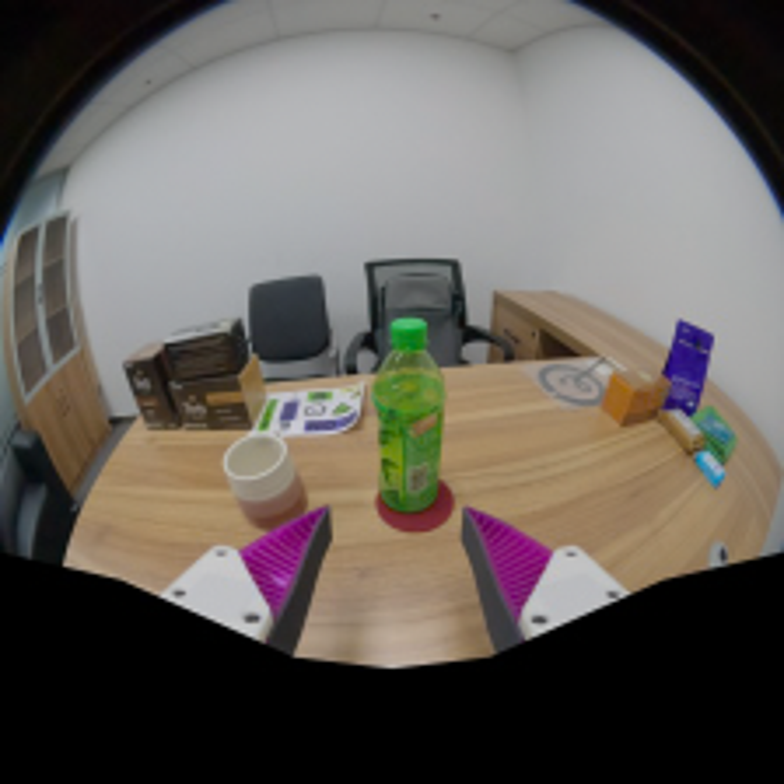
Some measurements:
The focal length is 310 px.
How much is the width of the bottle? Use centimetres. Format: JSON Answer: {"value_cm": 5.5}
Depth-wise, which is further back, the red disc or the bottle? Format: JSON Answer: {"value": "red disc"}
